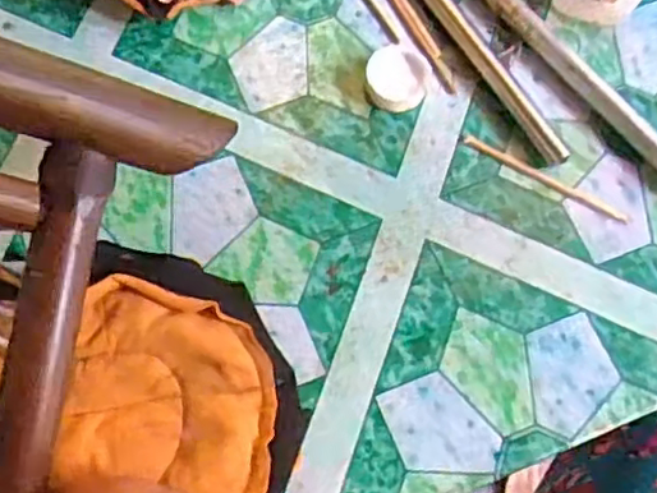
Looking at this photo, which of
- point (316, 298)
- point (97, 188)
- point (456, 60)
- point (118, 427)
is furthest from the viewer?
point (456, 60)

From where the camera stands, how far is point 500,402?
353mm

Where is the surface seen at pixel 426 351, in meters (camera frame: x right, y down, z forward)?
(0.045, 0.048, 0.359)

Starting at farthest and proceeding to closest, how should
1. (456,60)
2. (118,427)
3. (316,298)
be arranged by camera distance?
(456,60) > (316,298) > (118,427)

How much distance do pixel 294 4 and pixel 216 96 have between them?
0.07 metres

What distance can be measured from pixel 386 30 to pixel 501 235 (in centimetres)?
12.4

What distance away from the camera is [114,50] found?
395mm

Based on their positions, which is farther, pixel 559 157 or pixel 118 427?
pixel 559 157

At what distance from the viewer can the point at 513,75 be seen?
0.41m

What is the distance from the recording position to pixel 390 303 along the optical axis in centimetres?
36.5

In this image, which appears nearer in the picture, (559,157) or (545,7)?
(559,157)

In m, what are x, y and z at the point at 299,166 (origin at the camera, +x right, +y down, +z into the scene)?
(-0.014, -0.039, 0.385)

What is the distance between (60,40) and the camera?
1.292 ft

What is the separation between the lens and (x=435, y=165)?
39.2 centimetres

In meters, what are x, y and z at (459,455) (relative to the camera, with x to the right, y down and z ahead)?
(0.057, 0.092, 0.343)

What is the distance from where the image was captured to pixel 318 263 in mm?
369

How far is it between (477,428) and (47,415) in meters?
0.18

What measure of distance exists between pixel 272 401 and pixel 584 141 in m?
0.21

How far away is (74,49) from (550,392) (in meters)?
0.29

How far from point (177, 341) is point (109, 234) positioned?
0.07m

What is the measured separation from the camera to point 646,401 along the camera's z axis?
1.174ft

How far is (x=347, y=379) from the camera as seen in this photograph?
352 millimetres
